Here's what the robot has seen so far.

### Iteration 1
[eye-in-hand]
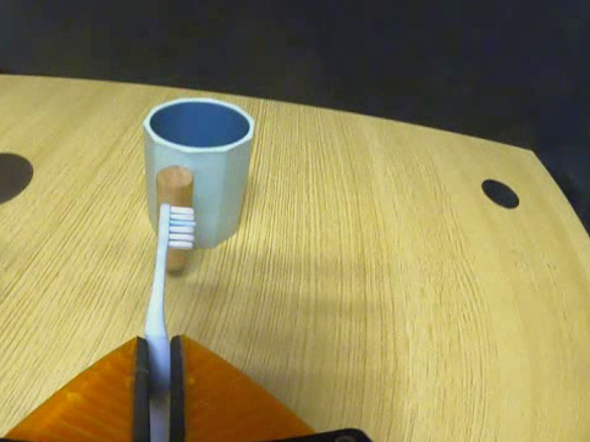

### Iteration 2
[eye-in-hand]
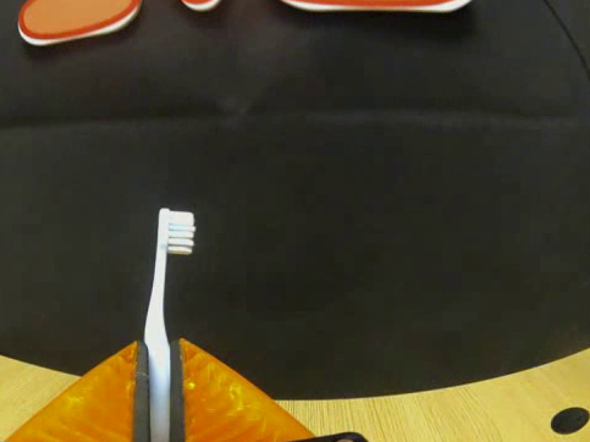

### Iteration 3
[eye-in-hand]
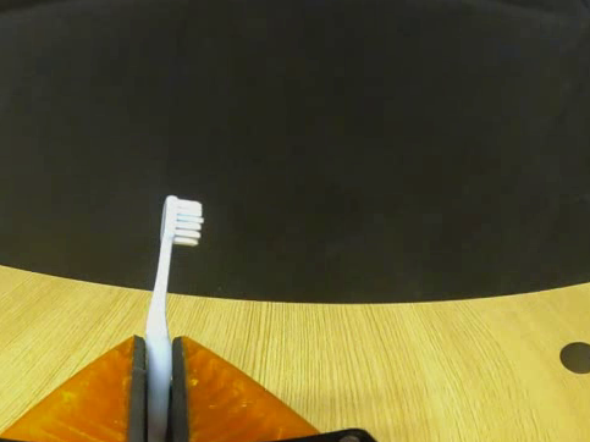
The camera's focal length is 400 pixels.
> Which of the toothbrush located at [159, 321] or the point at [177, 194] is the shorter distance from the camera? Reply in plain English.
Comparing the toothbrush located at [159, 321] and the point at [177, 194], the smaller distance from the camera belongs to the toothbrush located at [159, 321].
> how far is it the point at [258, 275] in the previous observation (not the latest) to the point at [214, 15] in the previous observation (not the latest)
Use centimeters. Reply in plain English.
The straight-line distance between the point at [258, 275] in the previous observation (not the latest) and the point at [214, 15] in the previous observation (not the latest) is 22.4 cm.
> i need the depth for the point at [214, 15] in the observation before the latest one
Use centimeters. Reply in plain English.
The point at [214, 15] in the observation before the latest one lies at roughly 23.6 cm from the camera.
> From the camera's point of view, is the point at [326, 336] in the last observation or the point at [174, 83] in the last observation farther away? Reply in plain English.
Of the point at [174, 83] in the last observation and the point at [326, 336] in the last observation, the more distant from the viewpoint is the point at [326, 336] in the last observation.
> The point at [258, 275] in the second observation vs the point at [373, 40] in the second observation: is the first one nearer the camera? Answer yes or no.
No.
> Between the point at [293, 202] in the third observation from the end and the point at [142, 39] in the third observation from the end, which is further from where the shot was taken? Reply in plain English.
Seen from the camera, of the point at [142, 39] in the third observation from the end and the point at [293, 202] in the third observation from the end the further one is the point at [142, 39] in the third observation from the end.
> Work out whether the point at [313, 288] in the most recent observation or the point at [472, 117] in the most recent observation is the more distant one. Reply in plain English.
Seen from the camera, of the point at [313, 288] in the most recent observation and the point at [472, 117] in the most recent observation the further one is the point at [313, 288] in the most recent observation.
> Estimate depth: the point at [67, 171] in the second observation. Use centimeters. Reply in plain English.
From the lens, the point at [67, 171] in the second observation is about 28.2 cm away.
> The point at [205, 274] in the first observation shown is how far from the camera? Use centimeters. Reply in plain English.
The point at [205, 274] in the first observation shown lies at roughly 28.9 cm from the camera.
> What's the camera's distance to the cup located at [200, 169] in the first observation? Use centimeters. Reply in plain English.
The z-distance from the camera to the cup located at [200, 169] in the first observation is 25.4 cm.
